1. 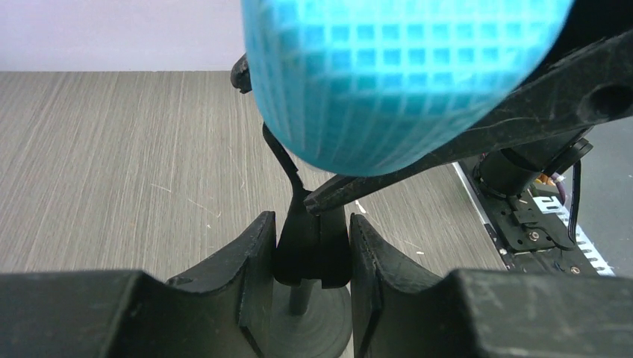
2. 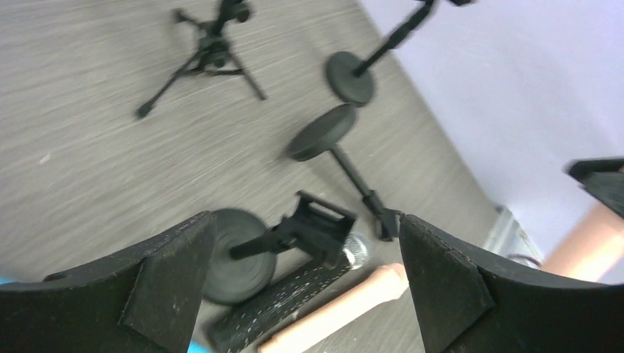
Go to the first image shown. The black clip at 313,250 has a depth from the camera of 12.5 cm.
